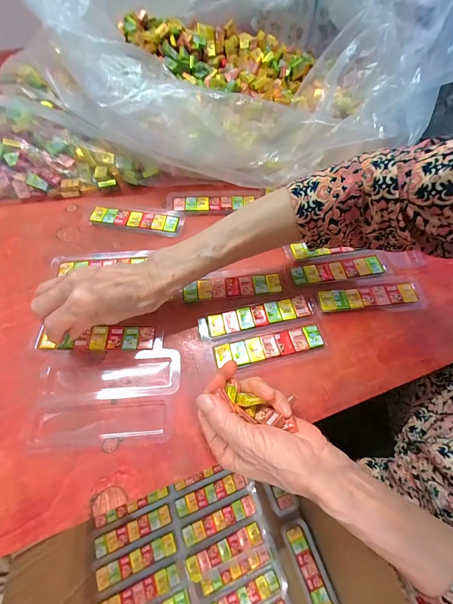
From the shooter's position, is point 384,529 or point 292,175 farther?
point 292,175

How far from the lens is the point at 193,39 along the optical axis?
513 millimetres

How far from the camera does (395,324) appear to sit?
1.048 ft

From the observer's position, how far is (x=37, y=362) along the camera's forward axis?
291mm

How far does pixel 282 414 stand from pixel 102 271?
0.207m

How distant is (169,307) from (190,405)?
0.111m

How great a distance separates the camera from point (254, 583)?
453 mm

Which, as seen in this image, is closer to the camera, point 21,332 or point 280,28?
point 21,332

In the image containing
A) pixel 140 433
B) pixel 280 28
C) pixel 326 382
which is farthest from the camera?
pixel 280 28

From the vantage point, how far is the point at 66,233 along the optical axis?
381 millimetres

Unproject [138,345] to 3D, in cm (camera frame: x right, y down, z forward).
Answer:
(-9.4, 4.7, 29.7)

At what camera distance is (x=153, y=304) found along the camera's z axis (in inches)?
10.89

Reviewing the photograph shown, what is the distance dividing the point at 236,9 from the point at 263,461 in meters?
0.897

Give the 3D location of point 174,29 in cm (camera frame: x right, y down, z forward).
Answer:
(-9.1, -47.2, 48.5)

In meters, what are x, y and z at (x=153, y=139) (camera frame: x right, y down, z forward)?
(-0.095, -0.212, 0.364)

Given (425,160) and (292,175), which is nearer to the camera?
(425,160)

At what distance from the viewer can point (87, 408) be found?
272 mm

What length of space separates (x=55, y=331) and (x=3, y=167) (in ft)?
1.024

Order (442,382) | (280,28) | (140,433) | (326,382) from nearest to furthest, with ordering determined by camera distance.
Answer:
1. (140,433)
2. (326,382)
3. (442,382)
4. (280,28)

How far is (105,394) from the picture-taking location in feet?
0.914

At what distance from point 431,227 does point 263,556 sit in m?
0.563

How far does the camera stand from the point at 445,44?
0.414 meters

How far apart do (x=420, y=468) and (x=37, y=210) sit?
608 millimetres
